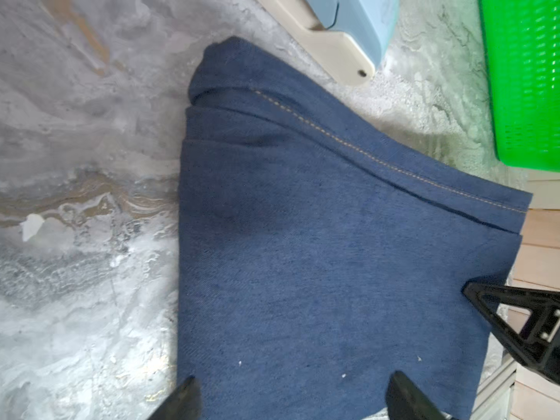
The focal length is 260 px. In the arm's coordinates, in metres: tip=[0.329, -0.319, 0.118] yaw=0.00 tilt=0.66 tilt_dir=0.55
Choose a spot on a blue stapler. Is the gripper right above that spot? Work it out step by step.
Blue stapler: pixel (343, 31)
Where the gripper would land: (226, 310)
Gap right in the picture ≈ 0.070 m
Gap up in the picture ≈ 0.155 m
Picture right, in the arm's axes = (cos(yaw), sin(yaw)) = (cos(0.00), sin(0.00)) = (1.000, 0.000)
Picture up, in the arm's axes = (-sin(yaw), cos(yaw)) = (0.000, 1.000)
Move = gap right * picture right + gap up * picture up = 0.070 * (1.000, 0.000) + 0.155 * (0.000, 1.000) = (0.070, 0.155) m
Goal = tip + move = (0.329, -0.319) + (0.070, 0.155) = (0.399, -0.164) m
Distance to move = sqrt(0.070^2 + 0.155^2) = 0.170 m
Lined up (within 0.02 m)? 0.170 >= 0.02, so no
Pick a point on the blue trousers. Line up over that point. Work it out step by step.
Blue trousers: pixel (338, 235)
Where the gripper would land: (226, 310)
Gap right in the picture ≈ 0.074 m
Gap up in the picture ≈ 0.039 m
Picture right, in the arm's axes = (cos(yaw), sin(yaw)) = (cos(0.00), sin(0.00)) = (1.000, 0.000)
Picture up, in the arm's axes = (-sin(yaw), cos(yaw)) = (0.000, 1.000)
Move = gap right * picture right + gap up * picture up = 0.074 * (1.000, 0.000) + 0.039 * (0.000, 1.000) = (0.074, 0.039) m
Goal = tip + move = (0.329, -0.319) + (0.074, 0.039) = (0.403, -0.280) m
Distance to move = sqrt(0.074^2 + 0.039^2) = 0.084 m
Already lined up (within 0.02 m)? 0.084 >= 0.02, so no
